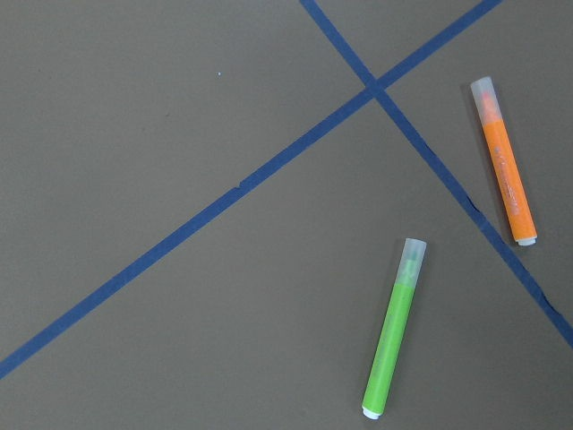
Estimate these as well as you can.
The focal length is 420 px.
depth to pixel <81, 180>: 0.314 m
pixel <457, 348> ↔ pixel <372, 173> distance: 0.149 m
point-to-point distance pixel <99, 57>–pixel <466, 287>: 0.335 m
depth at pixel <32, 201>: 0.311 m
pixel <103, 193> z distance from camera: 0.314 m
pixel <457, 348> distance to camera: 0.316 m
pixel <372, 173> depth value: 0.325 m
